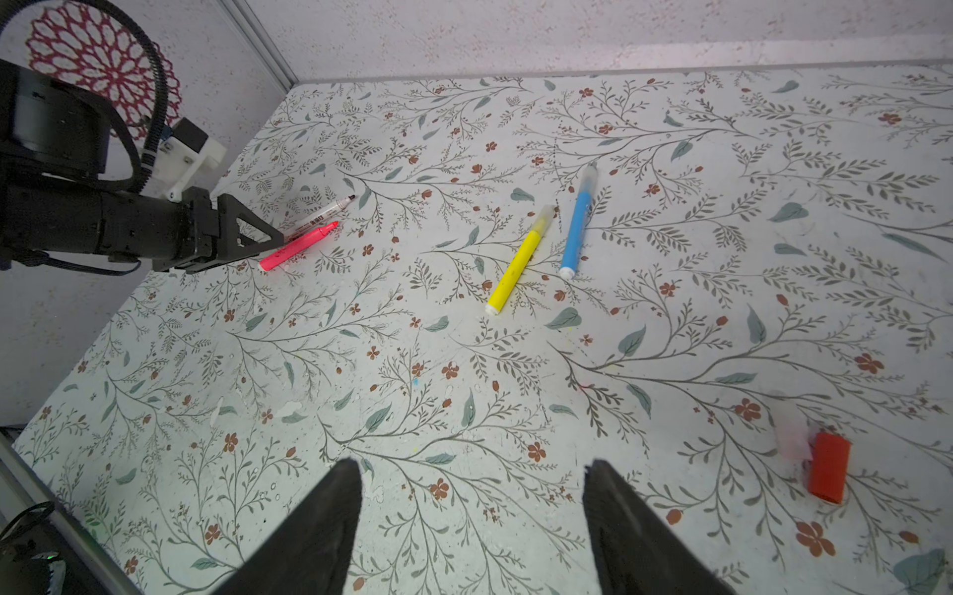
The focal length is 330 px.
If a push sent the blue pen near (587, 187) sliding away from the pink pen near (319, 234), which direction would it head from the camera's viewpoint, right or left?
right
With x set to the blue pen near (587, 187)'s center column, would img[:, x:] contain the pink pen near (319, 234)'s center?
no
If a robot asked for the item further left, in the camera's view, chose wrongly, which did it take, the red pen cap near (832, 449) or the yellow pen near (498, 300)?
the red pen cap
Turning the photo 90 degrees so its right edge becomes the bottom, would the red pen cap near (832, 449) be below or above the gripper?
below
